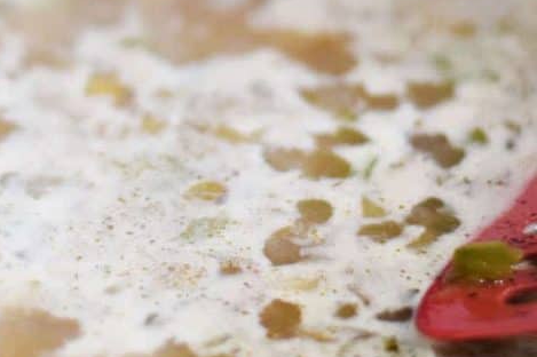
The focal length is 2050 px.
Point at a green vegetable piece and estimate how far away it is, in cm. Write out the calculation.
Position in the image: (484, 260)
Edge pixels: (453, 266), (522, 255)
Apparent size = √((522 - 453)² + (266 - 255)²) = 70 px
True size ≈ 1.9 cm
Depth = focal length · true size / apparent size = 2050 · 1.9 / 70 = 55.6 cm
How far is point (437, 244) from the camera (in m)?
0.60
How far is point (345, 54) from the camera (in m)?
0.70
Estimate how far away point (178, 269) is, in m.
0.59
